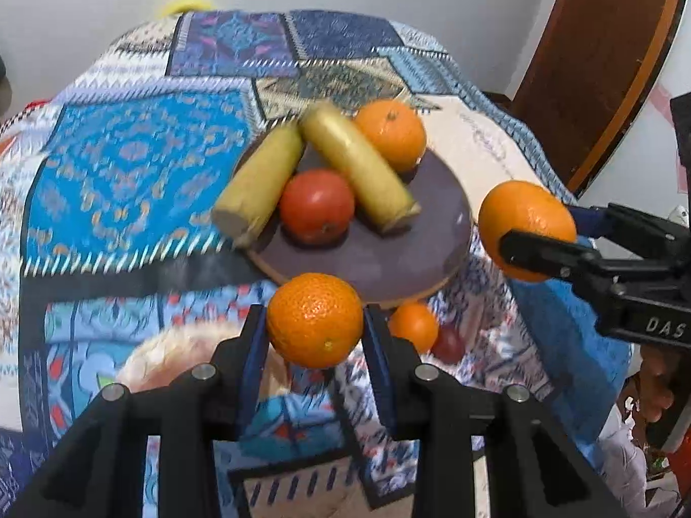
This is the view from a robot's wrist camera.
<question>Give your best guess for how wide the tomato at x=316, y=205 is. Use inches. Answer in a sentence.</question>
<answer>The span of the tomato at x=316, y=205 from edge to edge is 2.0in.</answer>
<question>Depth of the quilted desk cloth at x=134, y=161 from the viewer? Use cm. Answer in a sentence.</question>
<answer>The depth of the quilted desk cloth at x=134, y=161 is 24.4cm.</answer>
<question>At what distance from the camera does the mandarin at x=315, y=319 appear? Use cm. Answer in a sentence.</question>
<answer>The z-distance from the camera to the mandarin at x=315, y=319 is 10.1cm.</answer>
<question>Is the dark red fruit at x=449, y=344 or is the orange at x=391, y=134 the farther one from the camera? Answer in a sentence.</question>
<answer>Checking the dark red fruit at x=449, y=344 against the orange at x=391, y=134, the farther from the camera turns out to be the orange.</answer>
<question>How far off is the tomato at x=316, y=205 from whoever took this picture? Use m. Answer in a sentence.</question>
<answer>The distance between the lens and the tomato at x=316, y=205 is 0.194m.</answer>
